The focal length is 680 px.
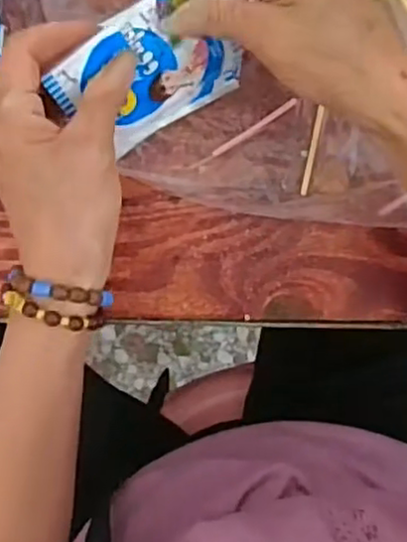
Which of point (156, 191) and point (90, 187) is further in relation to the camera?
point (156, 191)

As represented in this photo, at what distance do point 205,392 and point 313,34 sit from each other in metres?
0.391

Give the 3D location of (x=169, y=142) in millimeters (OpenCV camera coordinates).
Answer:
(-21, -81, 423)

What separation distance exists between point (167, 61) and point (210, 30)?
0.033m

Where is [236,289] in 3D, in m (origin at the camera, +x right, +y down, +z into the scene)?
(0.021, 0.012, 0.429)

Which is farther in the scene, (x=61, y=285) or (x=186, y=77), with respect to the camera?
(x=186, y=77)

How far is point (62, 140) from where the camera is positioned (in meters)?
0.322

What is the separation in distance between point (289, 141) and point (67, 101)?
0.476 ft

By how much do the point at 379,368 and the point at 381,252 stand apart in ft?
0.540

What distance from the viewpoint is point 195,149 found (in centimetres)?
42.4

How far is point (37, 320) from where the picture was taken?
329mm

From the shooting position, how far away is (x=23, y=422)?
331 millimetres

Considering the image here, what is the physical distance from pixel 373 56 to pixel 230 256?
0.157 meters

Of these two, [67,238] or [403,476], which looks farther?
[403,476]

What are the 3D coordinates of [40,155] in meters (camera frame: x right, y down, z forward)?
(-0.077, -0.055, 0.320)

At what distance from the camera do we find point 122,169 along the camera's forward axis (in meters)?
0.420

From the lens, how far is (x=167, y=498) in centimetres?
43.4

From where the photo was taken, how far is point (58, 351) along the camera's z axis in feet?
1.093

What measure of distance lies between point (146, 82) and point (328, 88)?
0.100 m

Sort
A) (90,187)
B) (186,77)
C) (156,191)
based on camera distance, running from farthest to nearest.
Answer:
(156,191) → (186,77) → (90,187)

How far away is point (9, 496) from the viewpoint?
32.5cm

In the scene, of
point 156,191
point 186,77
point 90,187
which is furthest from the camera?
point 156,191

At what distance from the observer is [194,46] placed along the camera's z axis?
367mm
